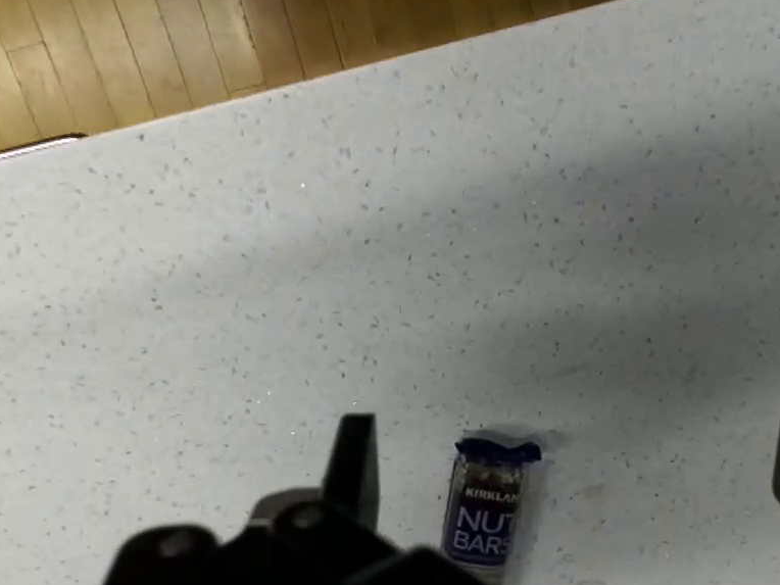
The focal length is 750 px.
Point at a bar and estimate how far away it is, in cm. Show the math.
Position in the image: (484, 513)
Endpoints: (449, 490), (520, 513)
Size in the image = √((520 - 449)² + (513 - 490)²) = 75 px
Actual size ≈ 3.7 cm
Distance = focal length · actual size / size in the image = 750 · 3.7 / 75 = 37.0 cm
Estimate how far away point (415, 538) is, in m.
0.391
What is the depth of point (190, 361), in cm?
34.9
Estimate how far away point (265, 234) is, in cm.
32.9
